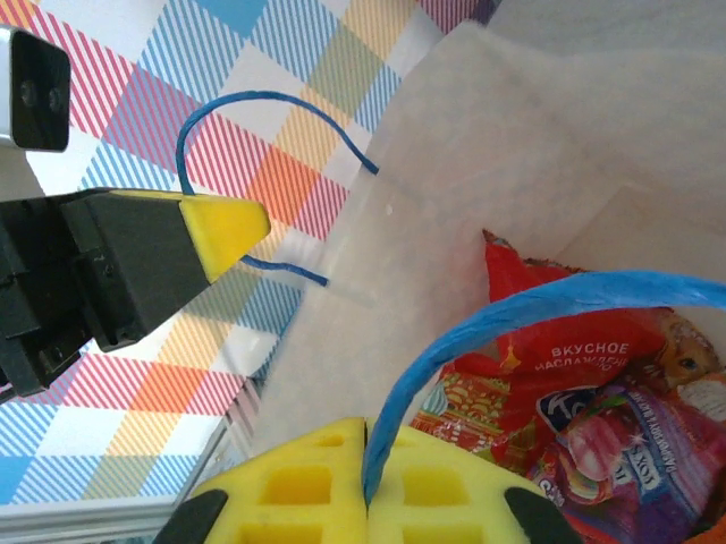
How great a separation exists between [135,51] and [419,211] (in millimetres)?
364

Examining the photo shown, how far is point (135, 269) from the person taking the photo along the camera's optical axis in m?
0.17

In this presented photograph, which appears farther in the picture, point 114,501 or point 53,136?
point 114,501

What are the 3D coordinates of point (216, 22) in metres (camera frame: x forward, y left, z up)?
(0.481, 0.154, 0.274)

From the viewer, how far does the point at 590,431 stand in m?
0.29

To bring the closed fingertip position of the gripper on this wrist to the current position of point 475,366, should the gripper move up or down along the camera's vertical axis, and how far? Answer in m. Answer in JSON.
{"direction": "down", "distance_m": 0.034}

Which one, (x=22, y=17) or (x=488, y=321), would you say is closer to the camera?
(x=488, y=321)

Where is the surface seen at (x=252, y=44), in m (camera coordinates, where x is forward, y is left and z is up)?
(0.512, 0.122, 0.265)

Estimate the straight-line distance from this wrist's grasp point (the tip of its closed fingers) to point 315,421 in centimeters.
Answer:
18.6

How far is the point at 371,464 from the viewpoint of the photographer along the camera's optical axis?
6.6 cm

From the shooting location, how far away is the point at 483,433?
32.5cm

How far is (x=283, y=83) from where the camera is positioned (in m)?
0.55

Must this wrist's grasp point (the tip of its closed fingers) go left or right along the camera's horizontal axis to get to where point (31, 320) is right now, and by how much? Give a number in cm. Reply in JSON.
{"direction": "left", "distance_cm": 11.4}

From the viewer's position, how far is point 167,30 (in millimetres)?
461

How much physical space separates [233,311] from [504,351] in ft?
1.52

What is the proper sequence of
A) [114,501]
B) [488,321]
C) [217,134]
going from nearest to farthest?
[488,321] → [217,134] → [114,501]

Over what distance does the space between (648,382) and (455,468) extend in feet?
0.96

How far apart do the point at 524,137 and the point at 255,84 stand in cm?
36.7

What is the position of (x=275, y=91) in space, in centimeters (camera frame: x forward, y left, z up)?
(54.9, 10.2, 22.6)

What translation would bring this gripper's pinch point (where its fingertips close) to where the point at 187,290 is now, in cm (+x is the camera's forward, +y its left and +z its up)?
(8.6, 7.0, 2.8)

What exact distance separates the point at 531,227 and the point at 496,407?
139 mm

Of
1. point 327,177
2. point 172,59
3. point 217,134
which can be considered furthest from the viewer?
point 327,177

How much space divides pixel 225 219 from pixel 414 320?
18.1 centimetres

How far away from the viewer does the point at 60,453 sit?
61.9cm

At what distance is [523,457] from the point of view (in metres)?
0.32

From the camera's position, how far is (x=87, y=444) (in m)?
0.64

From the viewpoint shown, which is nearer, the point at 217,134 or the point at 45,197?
the point at 45,197
